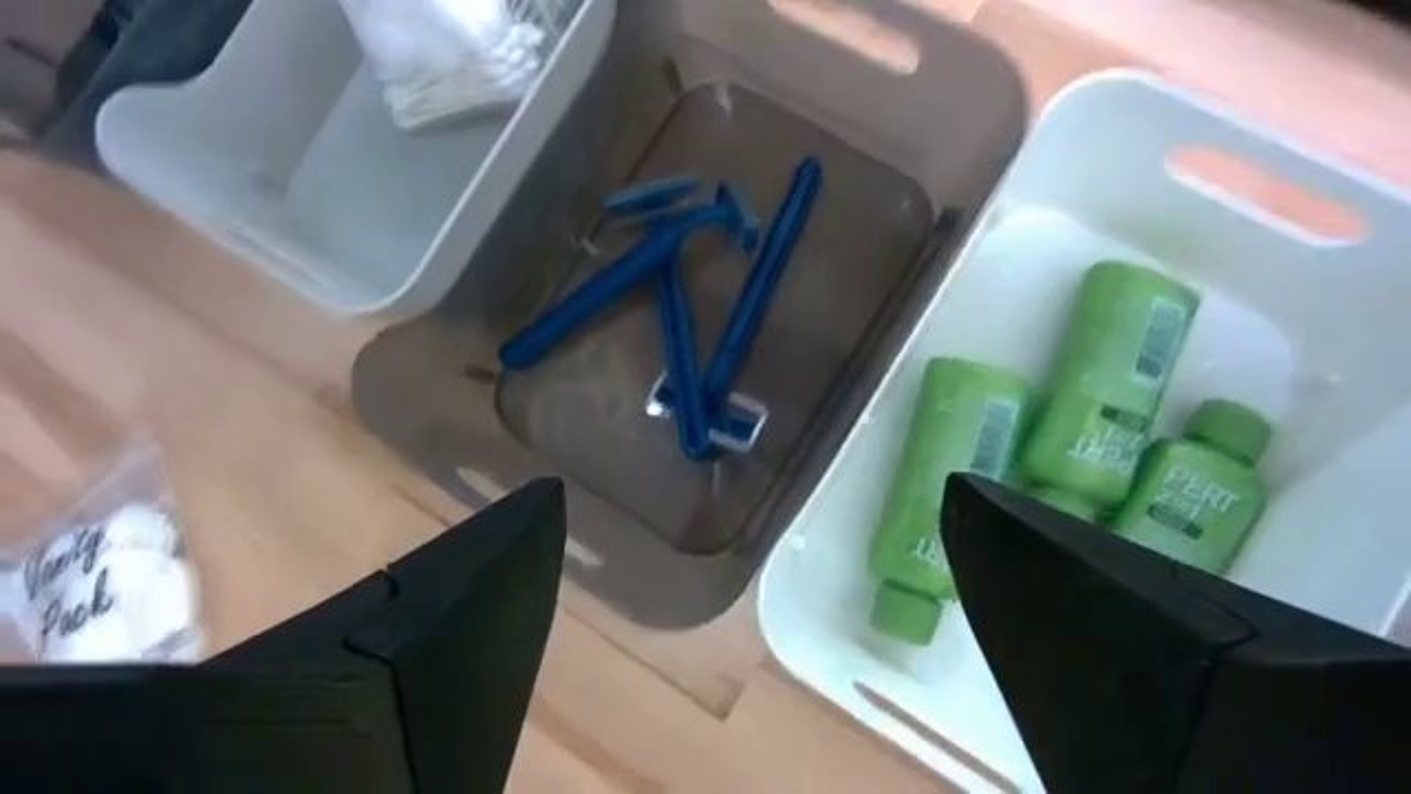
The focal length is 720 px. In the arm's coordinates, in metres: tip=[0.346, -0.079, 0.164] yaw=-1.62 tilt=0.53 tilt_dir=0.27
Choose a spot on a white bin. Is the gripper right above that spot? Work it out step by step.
White bin: pixel (261, 146)
Where the gripper would land: (805, 507)
Gap right in the picture ~ -0.226 m
Gap up in the picture ~ 0.149 m
Picture right, in the arm's axes = (cos(yaw), sin(yaw)) = (cos(-1.62), sin(-1.62)) = (-0.049, -0.999)
Picture up, in the arm's axes = (-sin(yaw), cos(yaw)) = (0.999, -0.049)
Move = gap right * picture right + gap up * picture up = -0.226 * (-0.049, -0.999) + 0.149 * (0.999, -0.049) = (0.160, 0.218) m
Goal = tip + move = (0.346, -0.079) + (0.160, 0.218) = (0.506, 0.139) m
Distance to move = sqrt(0.160**2 + 0.218**2) = 0.270 m
Lined up (within 0.02 m)? 0.270 >= 0.02, so no
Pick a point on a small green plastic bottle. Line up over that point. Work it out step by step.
Small green plastic bottle: pixel (1125, 340)
Where the gripper would land: (805, 507)
Gap right in the picture ~ 0.106 m
Gap up in the picture ~ 0.054 m
Picture right, in the arm's axes = (cos(yaw), sin(yaw)) = (cos(-1.62), sin(-1.62)) = (-0.049, -0.999)
Picture up, in the arm's axes = (-sin(yaw), cos(yaw)) = (0.999, -0.049)
Move = gap right * picture right + gap up * picture up = 0.106 * (-0.049, -0.999) + 0.054 * (0.999, -0.049) = (0.049, -0.109) m
Goal = tip + move = (0.346, -0.079) + (0.049, -0.109) = (0.395, -0.188) m
Distance to move = sqrt(0.049**2 + (-0.109)**2) = 0.120 m
Lined up already (within 0.02 m)? 0.120 >= 0.02, so no
